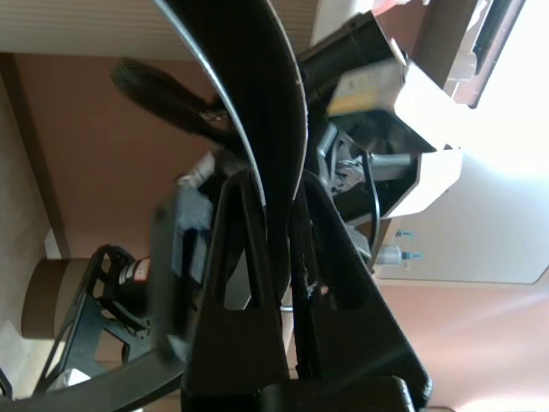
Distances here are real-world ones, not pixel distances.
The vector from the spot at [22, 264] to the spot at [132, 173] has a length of 43 cm.
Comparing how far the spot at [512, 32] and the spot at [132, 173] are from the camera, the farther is the spot at [132, 173].
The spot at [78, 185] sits 129 cm from the camera.
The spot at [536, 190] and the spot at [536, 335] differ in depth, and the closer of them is the spot at [536, 190].
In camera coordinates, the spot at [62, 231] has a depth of 140 cm.
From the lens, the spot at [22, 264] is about 119 cm away.
